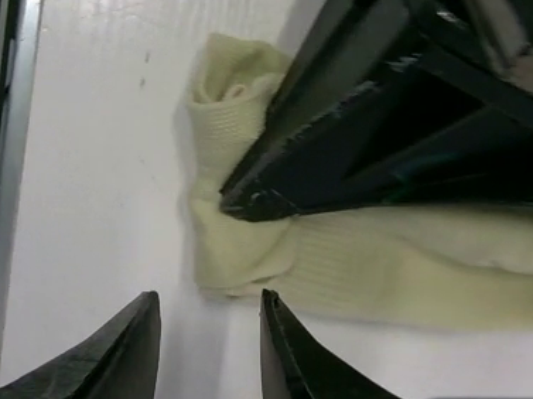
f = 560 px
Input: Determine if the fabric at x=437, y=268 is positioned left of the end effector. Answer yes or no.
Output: No.
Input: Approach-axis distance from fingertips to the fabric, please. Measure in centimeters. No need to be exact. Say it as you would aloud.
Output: Three centimetres.
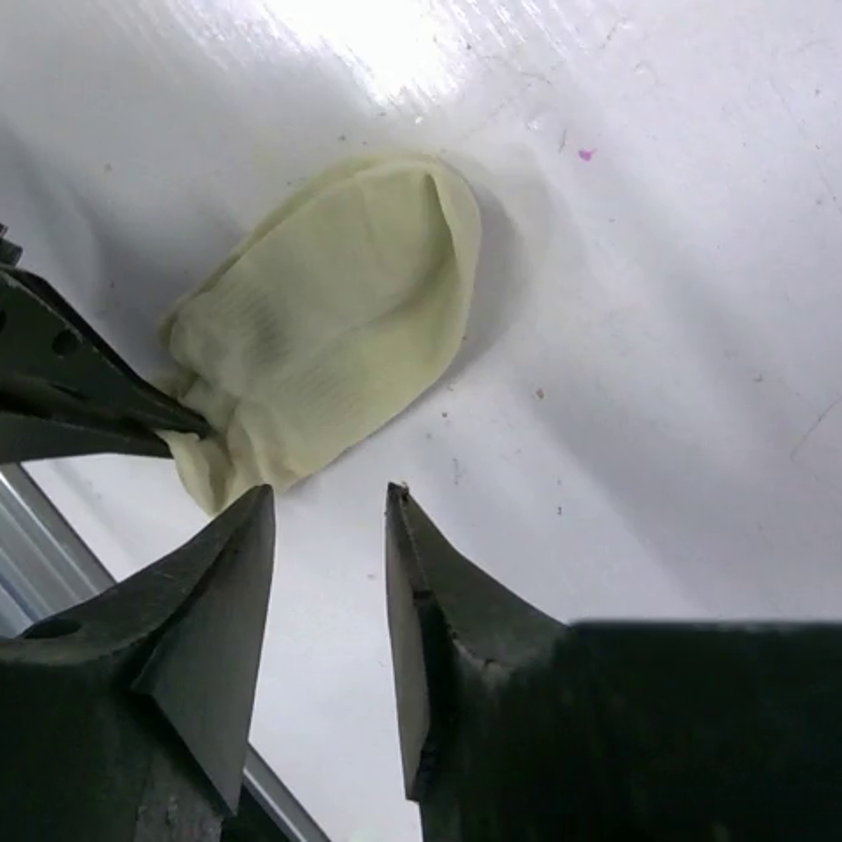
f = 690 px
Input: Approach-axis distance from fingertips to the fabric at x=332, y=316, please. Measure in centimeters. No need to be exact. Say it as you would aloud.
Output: Eight centimetres.
